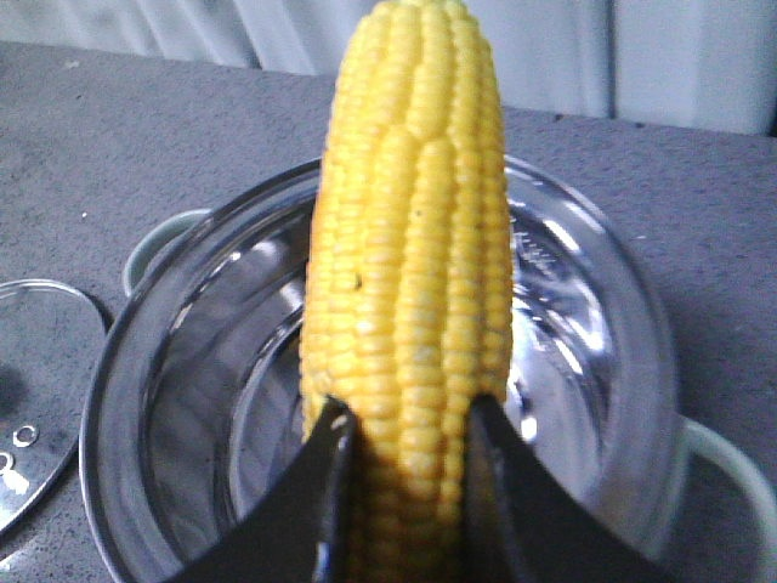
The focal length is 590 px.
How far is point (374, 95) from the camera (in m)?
0.120
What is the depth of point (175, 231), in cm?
35.4
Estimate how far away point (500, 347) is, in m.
0.109
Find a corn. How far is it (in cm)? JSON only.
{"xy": [406, 328], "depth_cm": 10.3}
